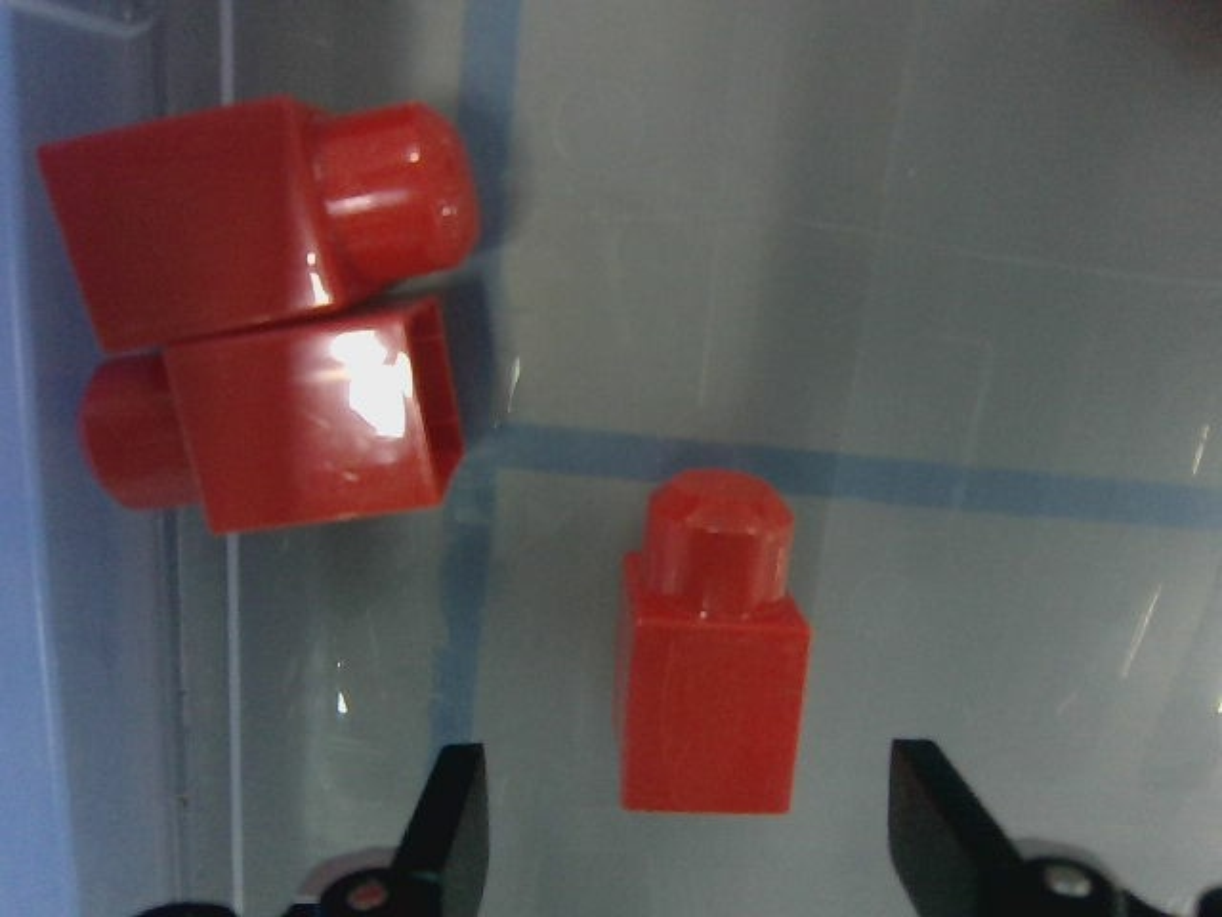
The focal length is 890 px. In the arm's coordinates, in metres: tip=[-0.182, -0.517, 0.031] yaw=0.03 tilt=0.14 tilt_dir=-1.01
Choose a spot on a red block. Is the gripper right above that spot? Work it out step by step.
Red block: at (711, 658)
Going straight down, the gripper lands at: (684, 779)
Offset right in the picture ≈ 0.005 m
Offset up in the picture ≈ 0.026 m
Picture right, in the arm's axes = (cos(yaw), sin(yaw)) = (cos(0.03), sin(0.03)) = (1.000, 0.030)
Picture up, in the arm's axes = (-sin(yaw), cos(yaw)) = (-0.030, 1.000)
Move = offset right × picture right + offset up × picture up = 0.005 × (1.000, 0.030) + 0.026 × (-0.030, 1.000) = (0.004, 0.026) m
Target = tip + move = (-0.182, -0.517) + (0.004, 0.026) = (-0.178, -0.491) m
Distance to move = √(0.004² + 0.026²) = 0.026 m
Lined up (within 0.02 m)? 0.026 ≥ 0.02, so no
